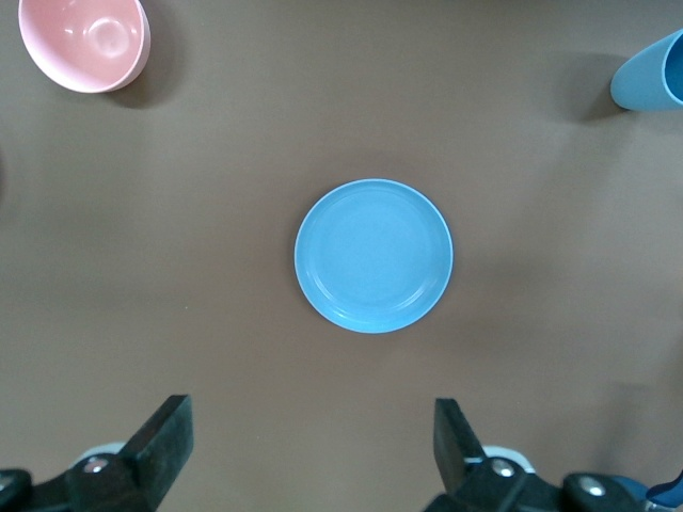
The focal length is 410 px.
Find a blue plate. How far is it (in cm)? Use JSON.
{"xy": [374, 251], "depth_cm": 53.8}
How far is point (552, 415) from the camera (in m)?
0.584
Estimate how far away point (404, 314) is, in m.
0.547
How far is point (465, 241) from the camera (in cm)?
53.5
